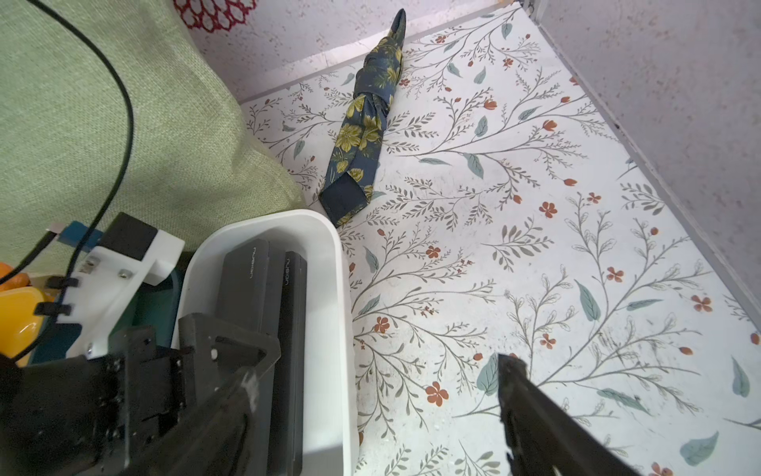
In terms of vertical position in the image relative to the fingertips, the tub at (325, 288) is further up.
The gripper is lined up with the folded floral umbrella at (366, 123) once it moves 17mm left and 52mm up.
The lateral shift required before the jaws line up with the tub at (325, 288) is 60mm left.
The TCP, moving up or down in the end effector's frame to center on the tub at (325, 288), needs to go 96mm down.
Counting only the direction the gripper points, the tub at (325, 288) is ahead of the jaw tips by 177mm.
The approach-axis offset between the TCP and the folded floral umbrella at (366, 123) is 317mm.
